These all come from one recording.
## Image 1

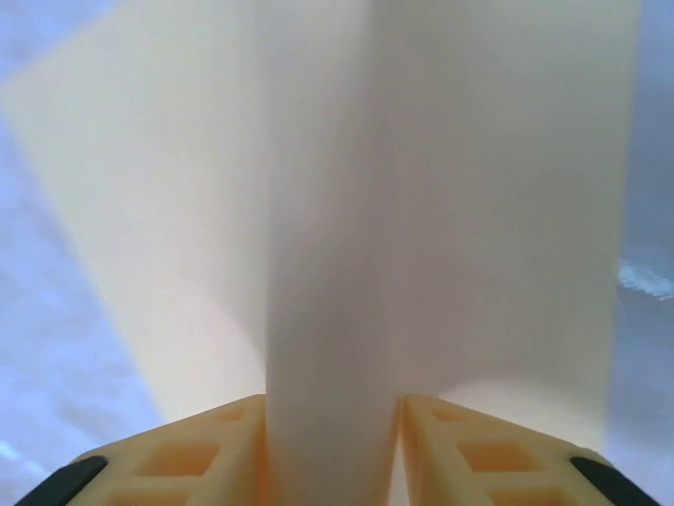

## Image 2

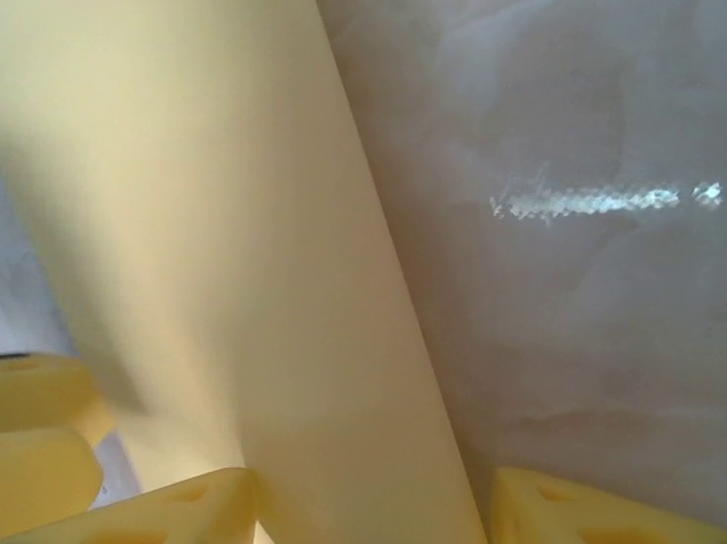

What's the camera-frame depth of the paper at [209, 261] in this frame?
approximately 3.8 inches
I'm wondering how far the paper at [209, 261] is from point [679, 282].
approximately 3.0 inches
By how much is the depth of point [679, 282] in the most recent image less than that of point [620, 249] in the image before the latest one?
0.8 inches
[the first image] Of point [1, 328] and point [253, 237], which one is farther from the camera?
point [1, 328]
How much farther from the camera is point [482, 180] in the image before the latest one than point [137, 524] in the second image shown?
1.1 inches
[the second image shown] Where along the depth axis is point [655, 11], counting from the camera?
approximately 2.8 inches
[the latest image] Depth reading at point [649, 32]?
approximately 2.8 inches
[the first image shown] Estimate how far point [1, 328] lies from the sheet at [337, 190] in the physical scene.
approximately 5.1 inches
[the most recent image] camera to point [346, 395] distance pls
approximately 3.5 inches
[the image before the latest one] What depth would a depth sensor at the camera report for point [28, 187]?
approximately 4.9 inches
